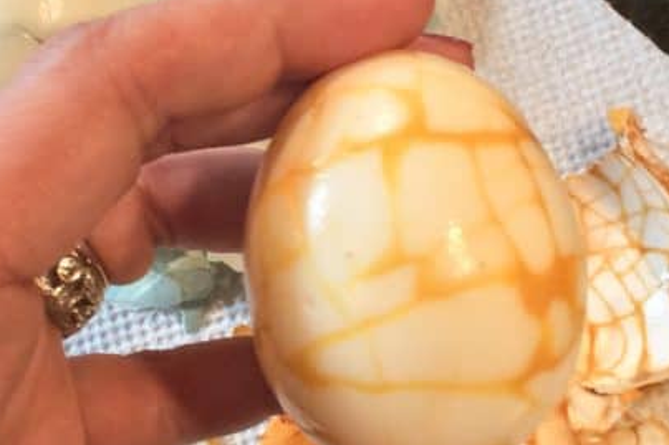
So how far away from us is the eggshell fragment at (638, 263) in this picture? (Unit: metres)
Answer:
Approximately 0.319 m
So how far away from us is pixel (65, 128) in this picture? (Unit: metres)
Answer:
Approximately 0.237 m
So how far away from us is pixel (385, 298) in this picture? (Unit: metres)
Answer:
Approximately 0.234 m
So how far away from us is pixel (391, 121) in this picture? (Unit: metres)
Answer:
Approximately 0.242 m
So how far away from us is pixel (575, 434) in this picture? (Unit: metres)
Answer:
Approximately 0.321 m
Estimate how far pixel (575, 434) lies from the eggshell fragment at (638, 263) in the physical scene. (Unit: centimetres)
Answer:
Approximately 3.0 cm
